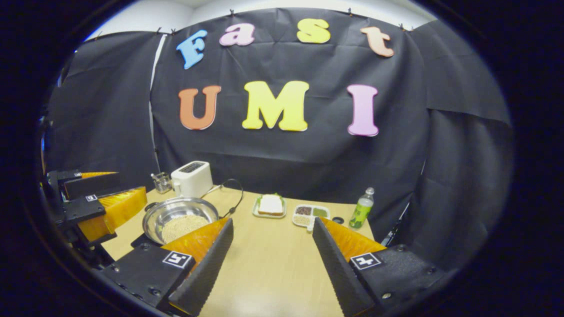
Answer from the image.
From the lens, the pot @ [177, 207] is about 49 centimetres away.
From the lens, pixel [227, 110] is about 85 centimetres away.
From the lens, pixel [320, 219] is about 14 centimetres away.
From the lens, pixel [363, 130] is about 76 centimetres away.
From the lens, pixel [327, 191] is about 89 centimetres away.
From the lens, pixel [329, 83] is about 75 centimetres away.
